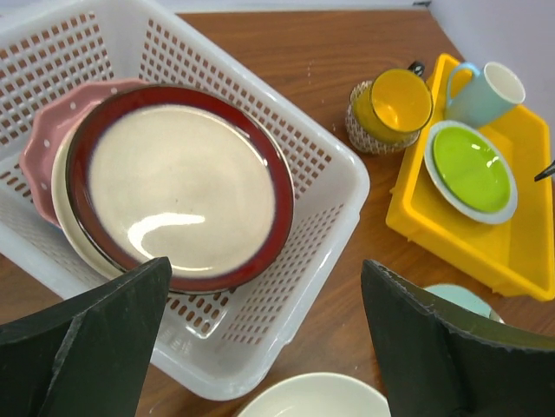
[request] If the gripper swept sideways toward the yellow mug, which of its sides, right or left, would the gripper reach first, as seen from the camera?
[reply] left
[request] If the camera pans left, does the pink dotted plate @ (61, 115) leave the frame earlier or later than whatever is at the centre right now?
[reply] later
[request] For the longest reach from an image edge to the dark red-rimmed bowl @ (120, 104), should the arm enter from the left or right edge?
[reply] right
